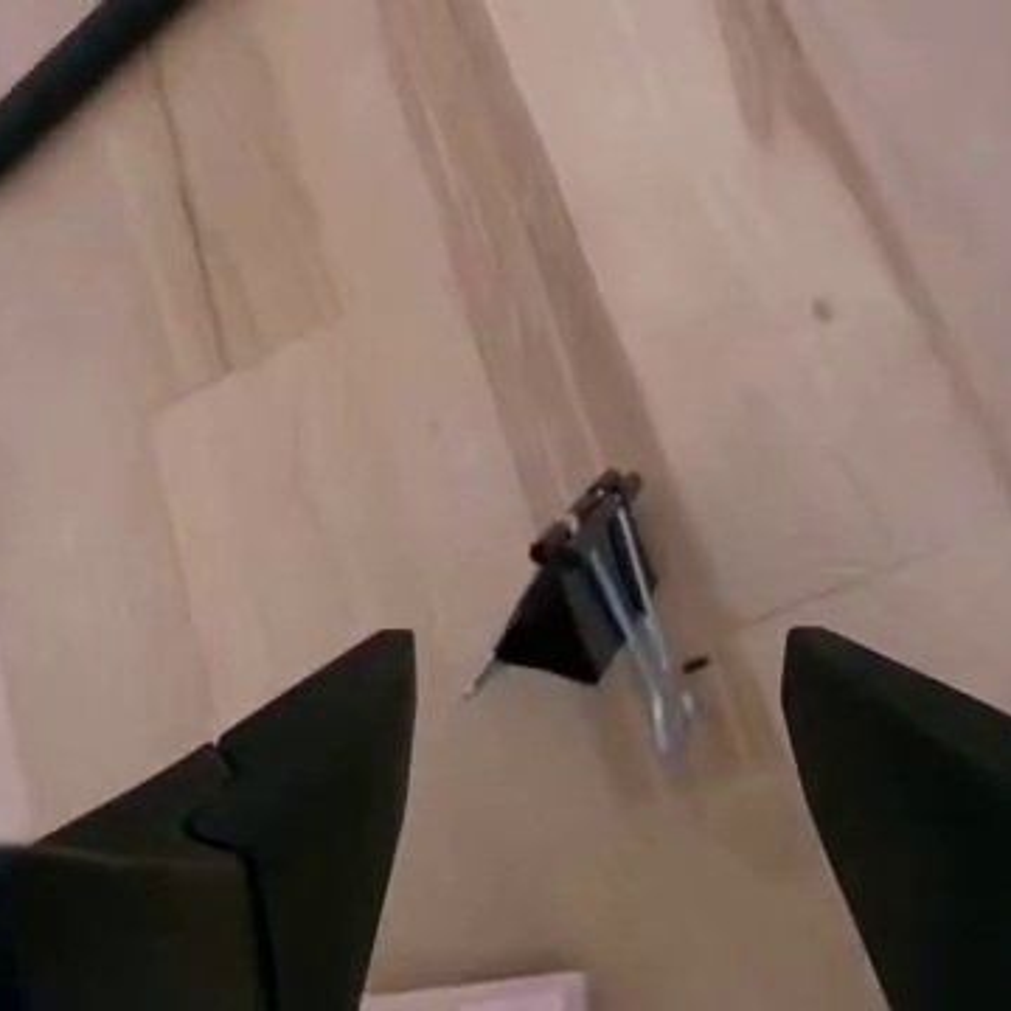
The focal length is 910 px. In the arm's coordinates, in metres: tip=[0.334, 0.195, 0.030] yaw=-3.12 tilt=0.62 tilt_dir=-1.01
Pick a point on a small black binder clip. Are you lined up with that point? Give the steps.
Small black binder clip: at (582, 616)
Where the gripper would land if it went straight down: (658, 663)
Offset right in the image ≈ -0.010 m
Offset up in the image ≈ 0.007 m
Image right, in the arm's axes = (cos(yaw), sin(yaw)) = (cos(-3.12), sin(-3.12)) = (-1.000, -0.022)
Image up, in the arm's axes = (-sin(yaw), cos(yaw)) = (0.022, -1.000)
Move = offset right × image right + offset up × image up = -0.010 × (-1.000, -0.022) + 0.007 × (0.022, -1.000) = (0.010, -0.007) m
Goal = tip + move = (0.334, 0.195) + (0.010, -0.007) = (0.344, 0.188) m
Length of the move = √(0.010² + (-0.007)²) = 0.012 m
Lined up (within 0.02 m)? 0.012 < 0.02, so yes
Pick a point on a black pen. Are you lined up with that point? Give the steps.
Black pen: at (96, 46)
Where the gripper would land if it went straight down: (658, 663)
Offset right in the image ≈ -0.118 m
Offset up in the image ≈ 0.133 m
Image right, in the arm's axes = (cos(yaw), sin(yaw)) = (cos(-3.12), sin(-3.12)) = (-1.000, -0.022)
Image up, in the arm's axes = (-sin(yaw), cos(yaw)) = (0.022, -1.000)
Move = offset right × image right + offset up × image up = -0.118 × (-1.000, -0.022) + 0.133 × (0.022, -1.000) = (0.121, -0.130) m
Goal = tip + move = (0.334, 0.195) + (0.121, -0.130) = (0.455, 0.065) m
Length of the move = √(0.121² + (-0.130)²) = 0.178 m
Lined up (within 0.02 m)? 0.178 ≥ 0.02, so no
